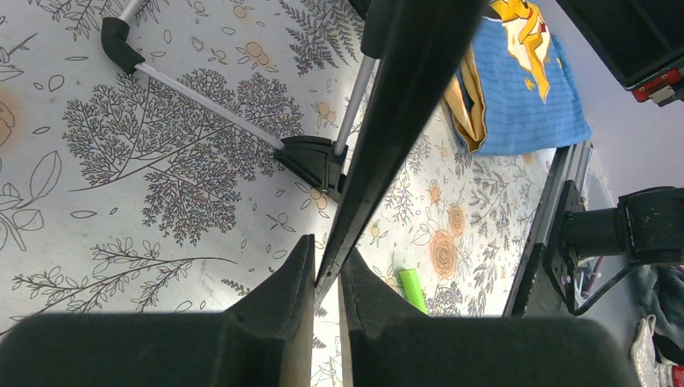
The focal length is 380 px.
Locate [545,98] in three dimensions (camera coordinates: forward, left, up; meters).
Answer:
(0.582, -0.312, 0.145)

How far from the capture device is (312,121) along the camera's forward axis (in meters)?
0.253

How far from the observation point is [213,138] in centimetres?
20.1

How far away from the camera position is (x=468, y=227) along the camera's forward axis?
0.366 meters

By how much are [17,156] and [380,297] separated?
151 millimetres

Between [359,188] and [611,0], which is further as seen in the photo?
[611,0]

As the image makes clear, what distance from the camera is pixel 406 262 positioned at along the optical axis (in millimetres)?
292

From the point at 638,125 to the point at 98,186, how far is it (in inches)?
33.26

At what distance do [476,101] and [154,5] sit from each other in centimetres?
28.6

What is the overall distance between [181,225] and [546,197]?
1.655ft

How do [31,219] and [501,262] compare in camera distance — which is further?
[501,262]

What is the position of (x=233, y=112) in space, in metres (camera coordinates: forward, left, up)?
(0.212, 0.061, 0.046)

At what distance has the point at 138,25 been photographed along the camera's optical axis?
0.607ft

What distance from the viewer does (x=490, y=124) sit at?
40.9cm

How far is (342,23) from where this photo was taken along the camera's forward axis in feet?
0.964

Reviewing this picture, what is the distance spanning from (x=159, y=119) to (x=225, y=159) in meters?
0.038

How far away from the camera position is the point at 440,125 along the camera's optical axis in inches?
14.42

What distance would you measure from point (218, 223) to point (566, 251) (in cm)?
48.3

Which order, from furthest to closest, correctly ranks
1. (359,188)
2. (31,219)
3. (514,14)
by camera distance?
(514,14)
(31,219)
(359,188)

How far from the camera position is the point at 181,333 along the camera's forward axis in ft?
0.106

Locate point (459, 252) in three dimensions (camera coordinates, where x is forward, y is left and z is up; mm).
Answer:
(347, -108, -54)

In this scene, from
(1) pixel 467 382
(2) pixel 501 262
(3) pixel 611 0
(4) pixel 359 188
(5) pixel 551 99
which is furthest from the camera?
(5) pixel 551 99

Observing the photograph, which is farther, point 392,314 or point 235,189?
point 235,189
